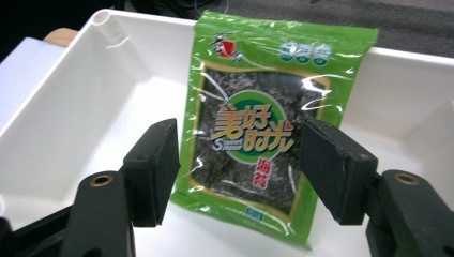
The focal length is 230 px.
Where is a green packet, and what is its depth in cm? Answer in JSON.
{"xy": [273, 72], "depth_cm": 15.1}
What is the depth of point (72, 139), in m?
0.21
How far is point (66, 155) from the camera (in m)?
0.21
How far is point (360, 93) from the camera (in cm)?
16.3
